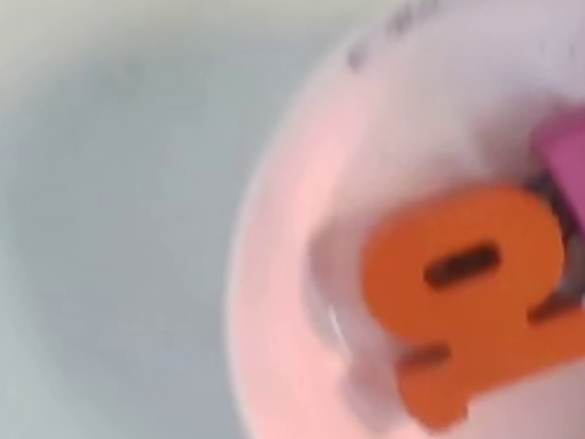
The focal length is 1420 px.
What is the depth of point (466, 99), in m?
0.262
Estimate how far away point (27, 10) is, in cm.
26.1
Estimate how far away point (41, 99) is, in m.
0.262
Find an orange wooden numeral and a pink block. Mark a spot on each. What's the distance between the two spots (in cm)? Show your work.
Orange wooden numeral: at (461, 271), depth: about 25.6 cm
Pink block: at (576, 149), depth: about 25.0 cm
Difference across the image: about 3.0 cm
Depth difference = 25.6 - 25.0 = 0.6 cm
Distance = sqrt(difference across the image^2 + depth difference^2) = sqrt(3.0^2 + 0.6^2) = 3.1 cm
